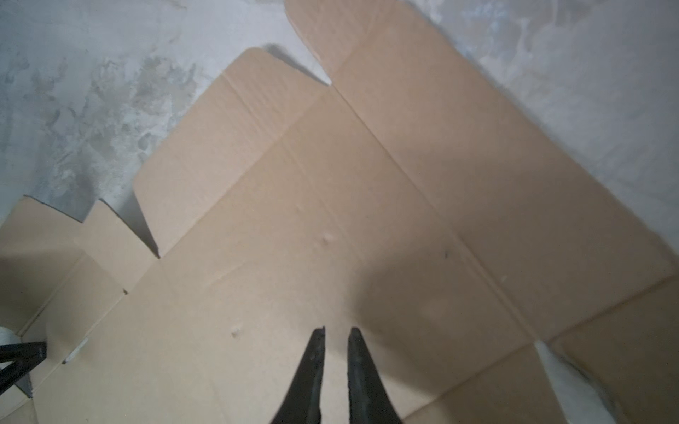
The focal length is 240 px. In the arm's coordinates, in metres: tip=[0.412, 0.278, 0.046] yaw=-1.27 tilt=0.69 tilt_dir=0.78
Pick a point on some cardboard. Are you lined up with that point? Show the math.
Cardboard: pixel (376, 202)
Spot straight below the gripper: (350, 326)
Offset right in the picture ≈ 0.014 m
Offset up in the picture ≈ 0.056 m
Picture right, in the arm's axes = (cos(yaw), sin(yaw)) = (cos(-1.27), sin(-1.27)) = (0.296, -0.955)
Picture up, in the arm's axes = (-sin(yaw), cos(yaw)) = (0.955, 0.296)
Move = offset right · picture right + offset up · picture up = 0.014 · (0.296, -0.955) + 0.056 · (0.955, 0.296) = (0.058, 0.003) m
New position = tip + move = (0.412, 0.278) + (0.058, 0.003) = (0.470, 0.281) m
Distance to move = √(0.058² + 0.003²) = 0.058 m
Lined up (within 0.02 m)? 0.058 ≥ 0.02, so no
